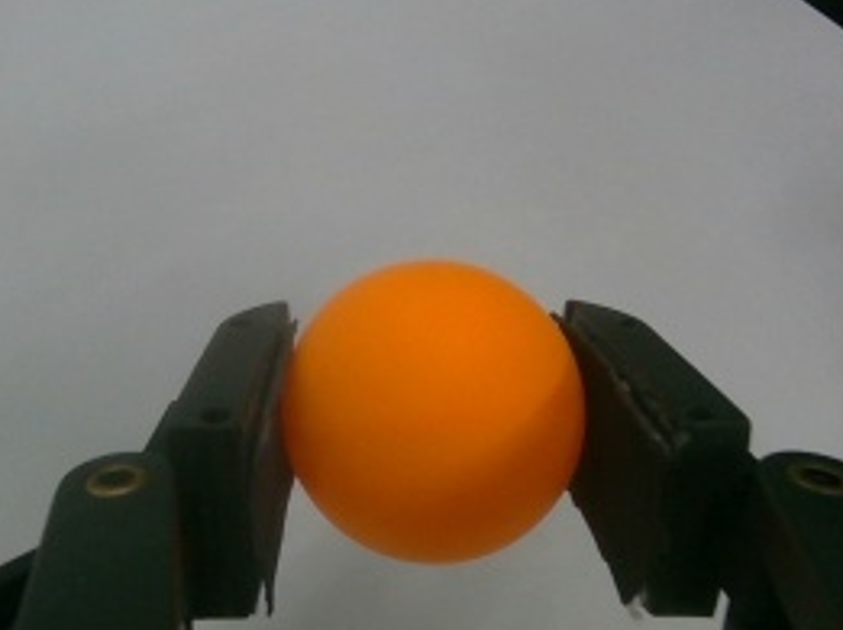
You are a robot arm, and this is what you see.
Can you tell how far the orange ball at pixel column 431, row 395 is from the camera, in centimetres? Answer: 6.9
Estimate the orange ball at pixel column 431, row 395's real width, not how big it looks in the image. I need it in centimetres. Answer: 3.4
